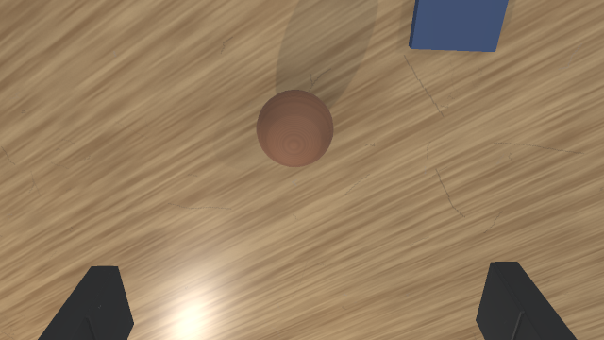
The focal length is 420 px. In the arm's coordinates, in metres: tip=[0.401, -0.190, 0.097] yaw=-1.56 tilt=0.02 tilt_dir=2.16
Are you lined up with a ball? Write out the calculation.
Ball: at (294, 128)
Where the gripper would land: (306, 139)
Gap right in the picture ≈ -0.005 m
Gap up in the picture ≈ 0.006 m
Picture right, in the arm's axes = (cos(yaw), sin(yaw)) = (cos(-1.56), sin(-1.56)) = (0.011, -1.000)
Picture up, in the arm's axes = (-sin(yaw), cos(yaw)) = (1.000, 0.011)
Move = gap right × picture right + gap up × picture up = -0.005 × (0.011, -1.000) + 0.006 × (1.000, 0.011) = (0.006, 0.005) m
Goal = tip + move = (0.401, -0.190) + (0.006, 0.005) = (0.407, -0.185) m
Length of the move = √(0.006² + 0.005²) = 0.008 m
Lined up (within 0.02 m)? 0.008 < 0.02, so yes
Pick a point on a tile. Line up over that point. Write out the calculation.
Tile: at (457, 25)
Where the gripper would land: (306, 139)
Gap right in the picture ≈ 0.080 m
Gap up in the picture ≈ 0.050 m
Picture right, in the arm's axes = (cos(yaw), sin(yaw)) = (cos(-1.56), sin(-1.56)) = (0.011, -1.000)
Picture up, in the arm's axes = (-sin(yaw), cos(yaw)) = (1.000, 0.011)
Move = gap right × picture right + gap up × picture up = 0.080 × (0.011, -1.000) + 0.050 × (1.000, 0.011) = (0.051, -0.079) m
Goal = tip + move = (0.401, -0.190) + (0.051, -0.079) = (0.452, -0.269) m
Length of the move = √(0.051² + (-0.079)²) = 0.094 m
Already lined up (within 0.02 m)? 0.094 ≥ 0.02, so no
